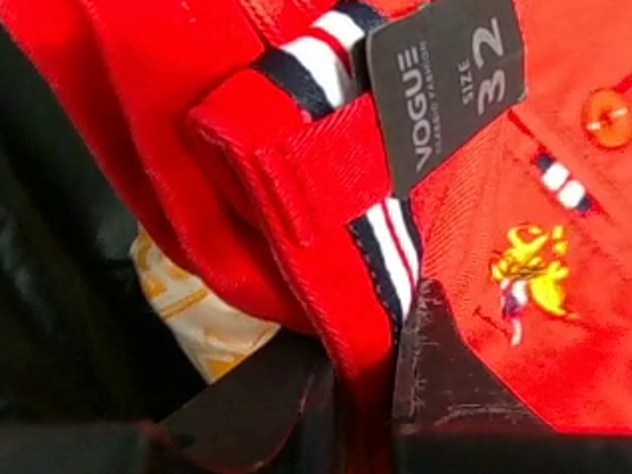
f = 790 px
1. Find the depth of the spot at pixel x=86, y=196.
20.3 centimetres.
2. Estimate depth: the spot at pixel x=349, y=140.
9.6 centimetres.
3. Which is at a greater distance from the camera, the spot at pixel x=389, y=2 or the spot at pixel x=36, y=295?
The spot at pixel x=36, y=295.
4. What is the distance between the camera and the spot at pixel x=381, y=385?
11.0 centimetres.
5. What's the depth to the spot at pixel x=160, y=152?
10.4 centimetres.
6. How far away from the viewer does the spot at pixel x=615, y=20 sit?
19.0 centimetres.
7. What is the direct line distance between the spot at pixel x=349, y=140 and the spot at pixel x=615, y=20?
12.5 centimetres.
